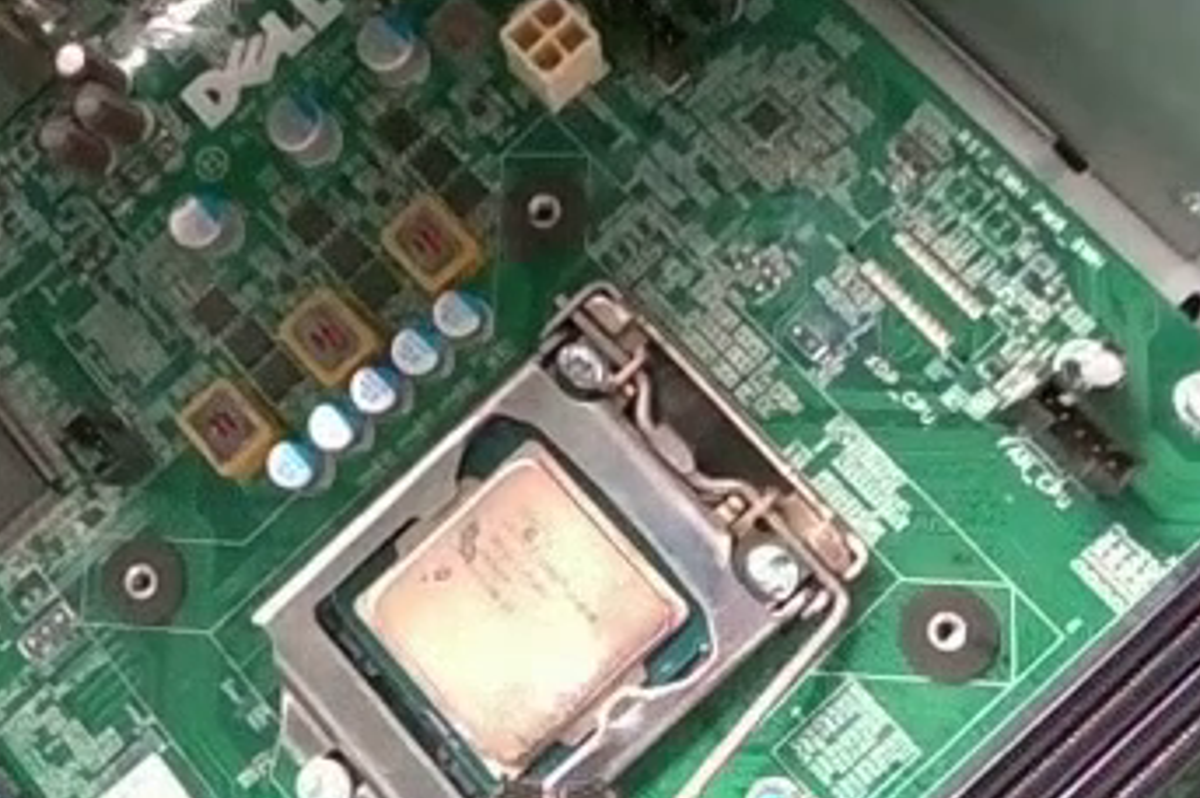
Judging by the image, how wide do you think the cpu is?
3.2 centimeters
